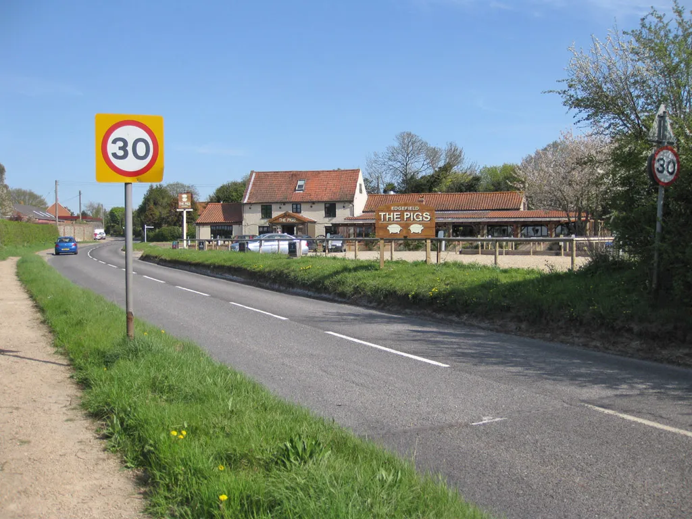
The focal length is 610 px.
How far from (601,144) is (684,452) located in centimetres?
3650

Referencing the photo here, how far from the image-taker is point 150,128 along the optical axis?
24.7 ft

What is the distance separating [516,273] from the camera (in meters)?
14.8

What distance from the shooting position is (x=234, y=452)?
4164 mm

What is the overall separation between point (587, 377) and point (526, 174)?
49.8 meters

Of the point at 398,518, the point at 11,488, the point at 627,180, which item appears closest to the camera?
the point at 398,518

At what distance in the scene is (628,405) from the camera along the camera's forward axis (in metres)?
6.11

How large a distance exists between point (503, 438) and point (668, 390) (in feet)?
8.77

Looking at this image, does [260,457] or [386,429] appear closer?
[260,457]

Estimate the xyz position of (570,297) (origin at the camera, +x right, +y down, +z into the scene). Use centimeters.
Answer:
(395, 66, 1071)

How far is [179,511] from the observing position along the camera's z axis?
354 centimetres

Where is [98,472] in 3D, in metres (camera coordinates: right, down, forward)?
(-1.76, 1.51, 4.32)

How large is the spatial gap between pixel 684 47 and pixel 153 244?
69.5 meters

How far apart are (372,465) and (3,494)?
2.38 meters

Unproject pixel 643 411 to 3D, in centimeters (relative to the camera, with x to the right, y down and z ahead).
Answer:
(287, 147, 588)

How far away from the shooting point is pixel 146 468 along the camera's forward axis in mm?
4281

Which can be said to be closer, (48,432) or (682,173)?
(48,432)

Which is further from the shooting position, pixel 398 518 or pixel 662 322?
pixel 662 322

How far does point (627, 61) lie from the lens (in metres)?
15.0

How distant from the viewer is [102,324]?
9352mm

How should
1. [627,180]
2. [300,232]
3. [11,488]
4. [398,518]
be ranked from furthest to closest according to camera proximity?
[300,232], [627,180], [11,488], [398,518]

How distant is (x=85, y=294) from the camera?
1434 centimetres

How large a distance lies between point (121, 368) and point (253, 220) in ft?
213
